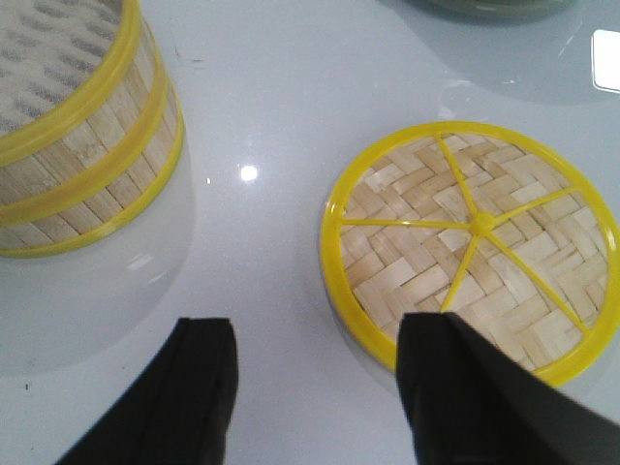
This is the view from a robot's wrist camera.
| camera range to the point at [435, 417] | 3 in. |
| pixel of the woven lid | [471, 241] |
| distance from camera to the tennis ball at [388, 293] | Tennis ball not visible. |
